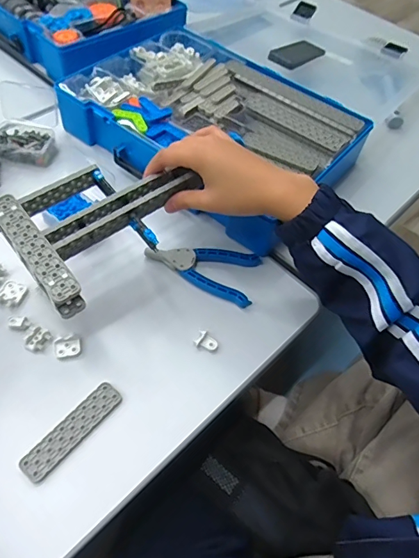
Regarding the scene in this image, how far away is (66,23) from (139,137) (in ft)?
0.990

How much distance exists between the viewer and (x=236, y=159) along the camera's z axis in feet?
1.333

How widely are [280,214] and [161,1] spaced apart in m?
0.575

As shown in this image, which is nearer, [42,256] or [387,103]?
[42,256]

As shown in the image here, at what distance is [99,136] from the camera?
594 millimetres

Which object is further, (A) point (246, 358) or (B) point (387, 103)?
(B) point (387, 103)

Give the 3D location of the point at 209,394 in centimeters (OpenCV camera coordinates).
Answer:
(0.0, 11.1, 42.2)

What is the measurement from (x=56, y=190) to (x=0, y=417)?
0.220 metres

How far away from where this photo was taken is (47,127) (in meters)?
0.592

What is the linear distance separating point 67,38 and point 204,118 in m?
0.254

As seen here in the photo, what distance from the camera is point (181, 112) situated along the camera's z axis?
59.4cm

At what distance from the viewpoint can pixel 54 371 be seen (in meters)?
0.423

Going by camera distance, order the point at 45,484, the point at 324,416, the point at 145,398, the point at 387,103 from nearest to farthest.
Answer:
1. the point at 45,484
2. the point at 145,398
3. the point at 324,416
4. the point at 387,103

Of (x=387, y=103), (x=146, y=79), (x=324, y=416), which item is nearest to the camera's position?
(x=324, y=416)

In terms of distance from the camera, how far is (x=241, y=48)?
2.655ft

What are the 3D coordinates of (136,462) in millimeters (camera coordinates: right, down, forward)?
(-63, 159, 381)

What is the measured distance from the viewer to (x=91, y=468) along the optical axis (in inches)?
14.69

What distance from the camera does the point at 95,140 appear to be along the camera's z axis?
1.988 ft

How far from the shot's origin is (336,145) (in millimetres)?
575

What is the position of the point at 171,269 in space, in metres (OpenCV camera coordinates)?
(-0.044, -0.011, 0.502)

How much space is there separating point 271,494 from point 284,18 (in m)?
0.839

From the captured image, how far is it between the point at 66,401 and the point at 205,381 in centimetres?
13.1

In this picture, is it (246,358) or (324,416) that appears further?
(324,416)
